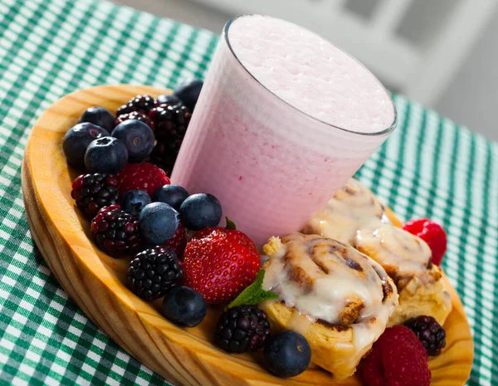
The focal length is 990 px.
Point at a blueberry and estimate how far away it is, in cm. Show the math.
Location: (287, 354)
Endpoints: (269, 371), (305, 338)
Apparent size = √((305 − 269)² + (371 − 338)²) = 49 px
Actual size ≈ 1.8 cm
Distance = focal length × actual size / apparent size = 990 × 1.8 / 49 = 36.4 cm
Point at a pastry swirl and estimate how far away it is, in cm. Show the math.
Location: (328, 298)
Endpoints: (276, 238), (371, 346)
Apparent size = √((371 − 276)² + (346 − 238)²) = 144 px
Actual size ≈ 5.5 cm
Distance = focal length × actual size / apparent size = 990 × 5.5 / 144 = 37.8 cm
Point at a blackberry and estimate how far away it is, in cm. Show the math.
Location: (242, 329)
Endpoints: (214, 339), (267, 320)
Apparent size = √((267 − 214)² + (339 − 320)²) = 56 px
Actual size ≈ 2.1 cm
Distance = focal length × actual size / apparent size = 990 × 2.1 / 56 = 37.1 cm
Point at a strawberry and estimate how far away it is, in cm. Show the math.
Location: (220, 263)
Endpoints: (184, 285), (253, 242)
Apparent size = √((253 − 184)² + (285 − 242)²) = 81 px
Actual size ≈ 3.1 cm
Distance = focal length × actual size / apparent size = 990 × 3.1 / 81 = 37.9 cm
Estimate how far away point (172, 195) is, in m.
0.402
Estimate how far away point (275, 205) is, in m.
0.410
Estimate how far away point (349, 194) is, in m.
0.447
